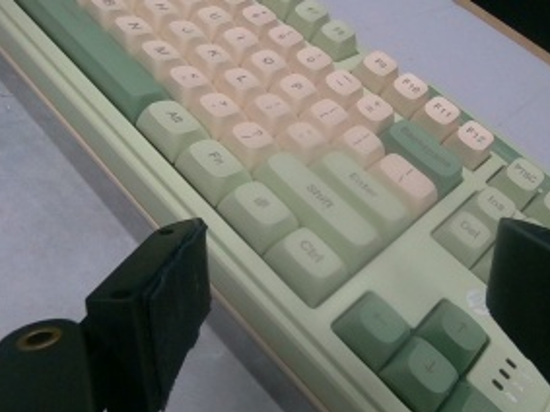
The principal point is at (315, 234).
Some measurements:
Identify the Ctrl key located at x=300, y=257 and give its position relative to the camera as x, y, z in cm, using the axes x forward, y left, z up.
[13.0, 0.4, -0.7]
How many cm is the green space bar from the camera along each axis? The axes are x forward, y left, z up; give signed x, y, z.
[15.2, 6.6, 5.2]
